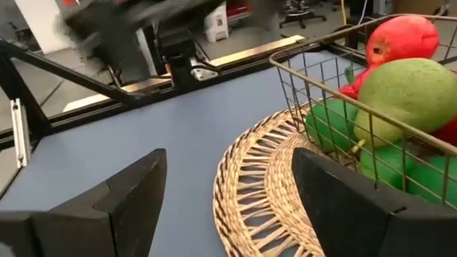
If the left side of the image is trimmed away right up to the gripper, is the pear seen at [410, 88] removed? no
Plotting raw top-origin pixel (x, y) centers on a standard y-up chart, which point sits nearer the chart's bottom, the red fruit seen at [404, 39] or the pear? the red fruit
